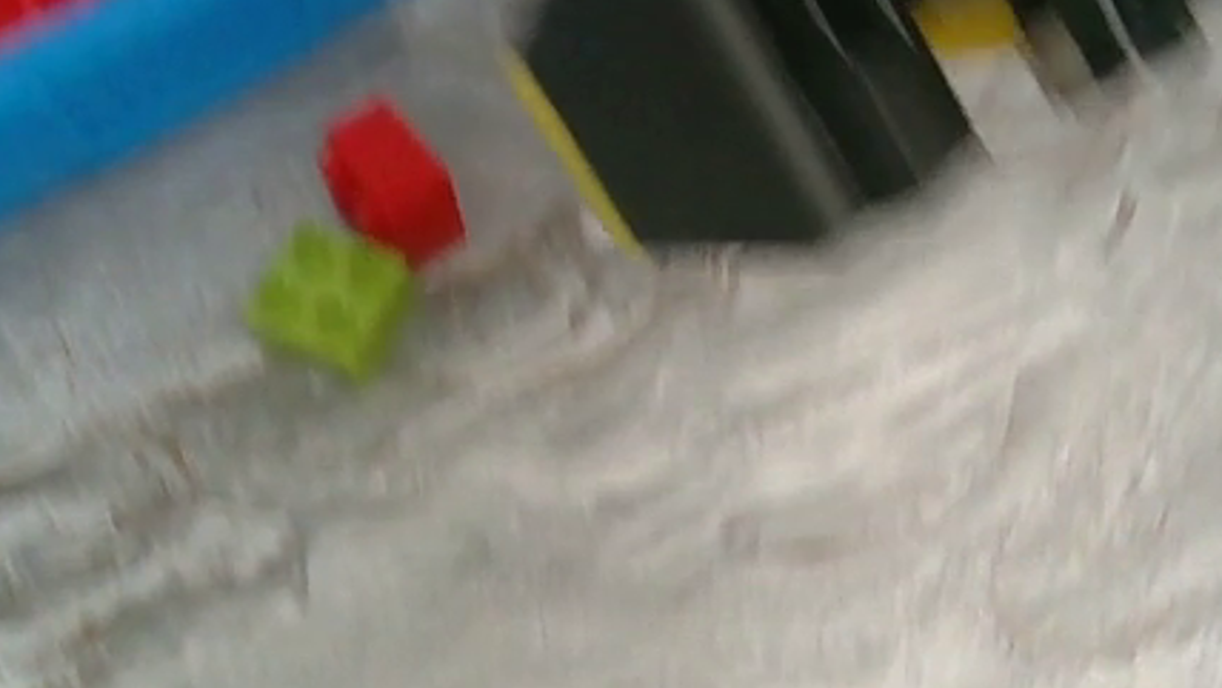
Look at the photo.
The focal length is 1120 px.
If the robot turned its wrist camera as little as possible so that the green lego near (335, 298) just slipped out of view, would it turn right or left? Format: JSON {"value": "right"}
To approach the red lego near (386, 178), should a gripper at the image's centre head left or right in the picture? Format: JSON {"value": "left"}
